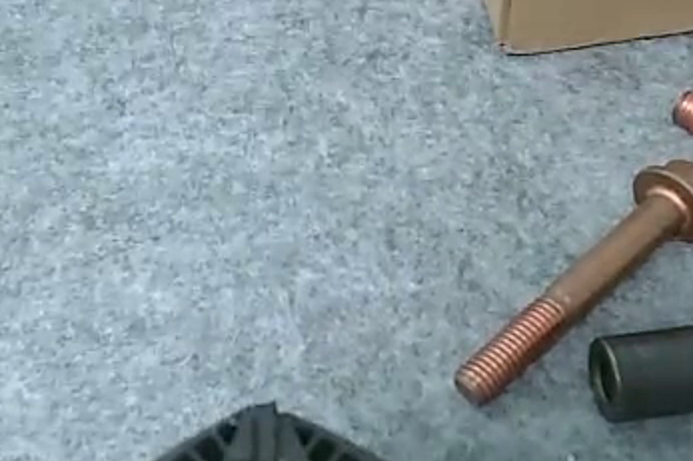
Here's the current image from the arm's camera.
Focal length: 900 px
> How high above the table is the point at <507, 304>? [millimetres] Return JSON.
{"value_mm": 0}
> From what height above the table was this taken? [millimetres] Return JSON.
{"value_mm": 180}
